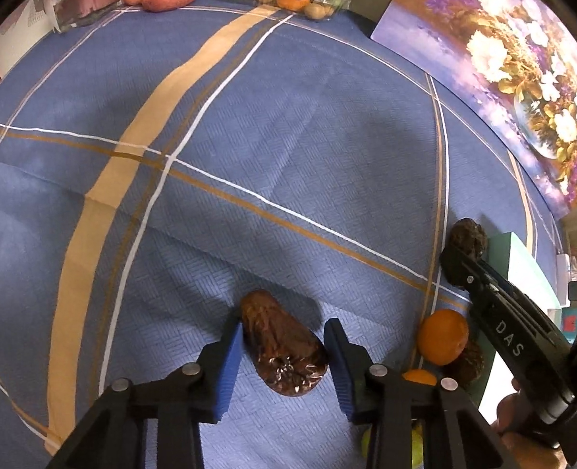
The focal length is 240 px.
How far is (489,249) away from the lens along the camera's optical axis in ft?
0.593

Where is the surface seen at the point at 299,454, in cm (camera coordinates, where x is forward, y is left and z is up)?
(10.1, -0.8, -13.0)

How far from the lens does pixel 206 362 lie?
77mm

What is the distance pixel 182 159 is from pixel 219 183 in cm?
2.8

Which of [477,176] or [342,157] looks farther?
[477,176]

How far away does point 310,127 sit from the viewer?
15.6 centimetres

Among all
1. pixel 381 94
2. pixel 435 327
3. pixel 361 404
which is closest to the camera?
pixel 361 404

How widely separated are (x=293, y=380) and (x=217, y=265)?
0.067m

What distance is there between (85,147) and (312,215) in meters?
0.160

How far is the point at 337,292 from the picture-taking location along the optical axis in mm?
132

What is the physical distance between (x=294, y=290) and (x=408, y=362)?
96 mm

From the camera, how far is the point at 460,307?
15.6 centimetres

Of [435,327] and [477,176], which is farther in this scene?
[477,176]

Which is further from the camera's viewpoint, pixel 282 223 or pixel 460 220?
pixel 460 220

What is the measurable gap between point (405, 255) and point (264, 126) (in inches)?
4.94

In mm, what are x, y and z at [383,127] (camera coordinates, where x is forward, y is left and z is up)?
(175, -77, 89)

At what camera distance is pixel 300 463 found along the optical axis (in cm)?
9.9

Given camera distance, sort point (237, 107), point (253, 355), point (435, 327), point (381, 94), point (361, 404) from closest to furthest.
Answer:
point (361, 404) < point (253, 355) < point (435, 327) < point (237, 107) < point (381, 94)

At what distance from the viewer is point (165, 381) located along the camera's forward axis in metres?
0.065

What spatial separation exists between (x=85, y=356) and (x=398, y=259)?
0.201m

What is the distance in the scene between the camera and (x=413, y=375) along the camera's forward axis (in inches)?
4.61

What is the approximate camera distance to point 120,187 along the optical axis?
116 millimetres

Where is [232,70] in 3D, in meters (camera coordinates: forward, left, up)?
(0.155, 0.042, 0.129)
